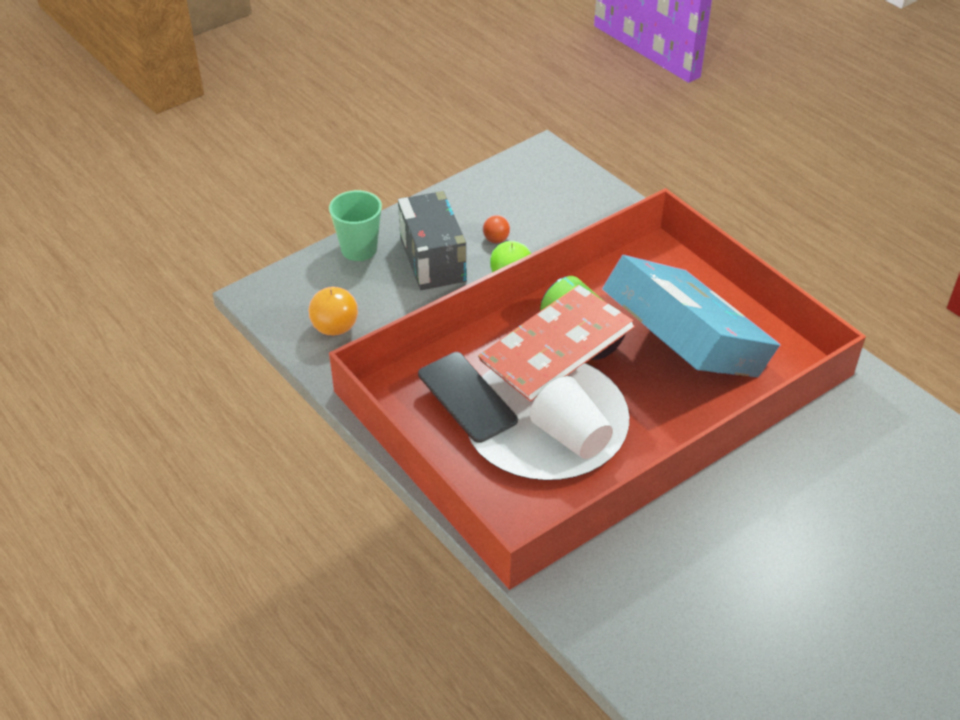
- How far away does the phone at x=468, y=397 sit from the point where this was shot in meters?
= 1.65
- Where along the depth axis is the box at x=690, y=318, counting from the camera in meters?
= 1.60
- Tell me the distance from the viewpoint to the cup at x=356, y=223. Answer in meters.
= 1.82
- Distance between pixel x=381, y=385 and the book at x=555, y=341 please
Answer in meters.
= 0.25
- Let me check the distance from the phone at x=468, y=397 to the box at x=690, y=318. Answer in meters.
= 0.31
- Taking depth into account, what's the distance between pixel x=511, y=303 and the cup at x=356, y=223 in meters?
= 0.26
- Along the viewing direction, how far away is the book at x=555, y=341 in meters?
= 1.65
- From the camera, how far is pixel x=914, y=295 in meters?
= 2.82
